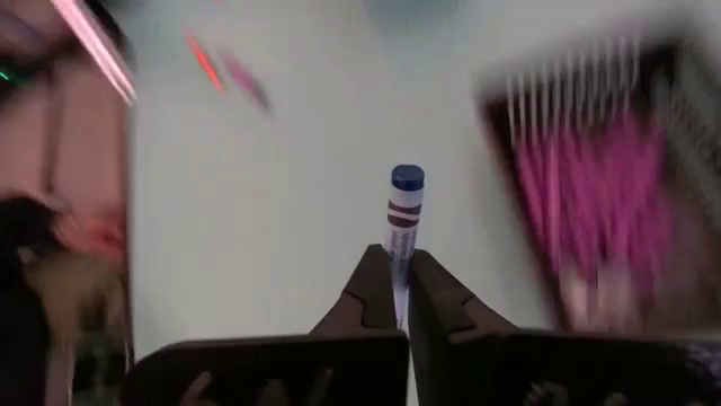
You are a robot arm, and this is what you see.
Need the farther of the spot at pixel (612, 153) and the spot at pixel (410, 142) from the camera.
The spot at pixel (410, 142).
Distance of the spot at pixel (221, 266) from camera < 20 cm?
No.
Estimate depth: the spot at pixel (678, 90).
19.8 cm.
Need the farther of the spot at pixel (441, 44) and the spot at pixel (575, 227) from the camera.
The spot at pixel (441, 44).
please estimate depth for the spot at pixel (343, 331)
6.1 cm.
